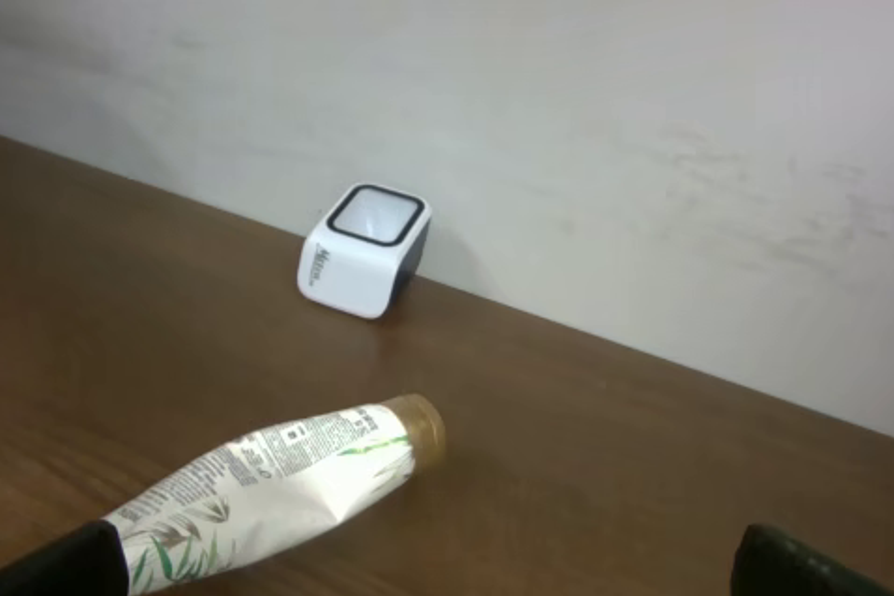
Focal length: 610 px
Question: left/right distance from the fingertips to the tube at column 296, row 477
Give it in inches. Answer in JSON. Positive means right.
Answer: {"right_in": -2.5}

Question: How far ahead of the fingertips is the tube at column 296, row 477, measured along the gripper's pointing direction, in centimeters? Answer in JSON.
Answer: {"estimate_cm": 17.4}

